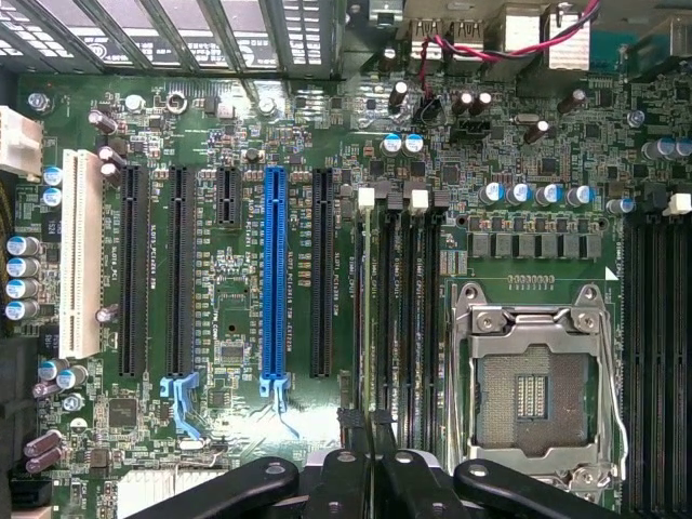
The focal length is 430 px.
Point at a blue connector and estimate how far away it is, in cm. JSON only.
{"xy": [275, 378], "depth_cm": 18.1}
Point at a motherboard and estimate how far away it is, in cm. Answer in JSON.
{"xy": [265, 256], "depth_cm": 18.4}
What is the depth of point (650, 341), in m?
0.196
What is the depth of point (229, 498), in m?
0.080
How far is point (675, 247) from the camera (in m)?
0.196
